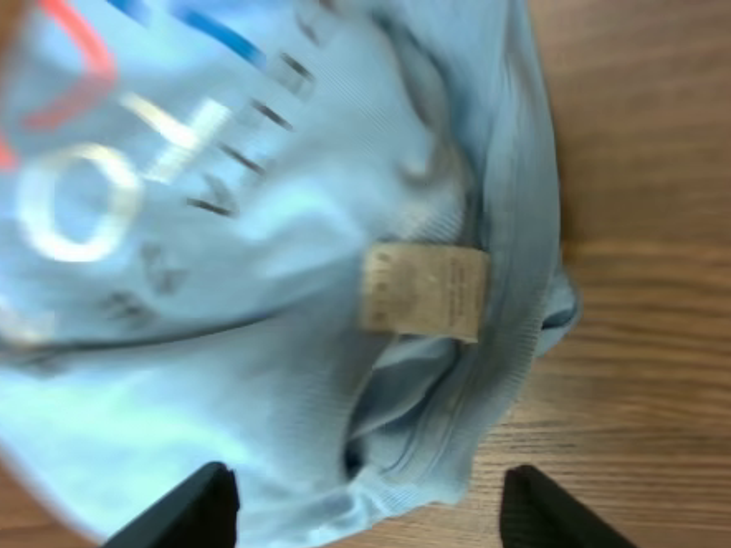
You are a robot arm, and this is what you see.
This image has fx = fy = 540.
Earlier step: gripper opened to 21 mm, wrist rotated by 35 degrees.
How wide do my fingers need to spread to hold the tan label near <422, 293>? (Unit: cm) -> The breadth of the tan label near <422, 293> is about 3.6 cm.
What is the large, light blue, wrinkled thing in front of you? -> It is a piece of cloth with printed markings, possibly a garment.
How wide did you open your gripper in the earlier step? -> 21 mm
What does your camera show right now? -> A crumpled light blue fabric item with colourful printing and a small tan rectangular piece on it lies on a brown wood-grain surface, with black gripper tips at the bottom edge.
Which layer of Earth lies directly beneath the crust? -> The mantle
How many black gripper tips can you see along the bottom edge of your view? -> There are two black gripper tips.
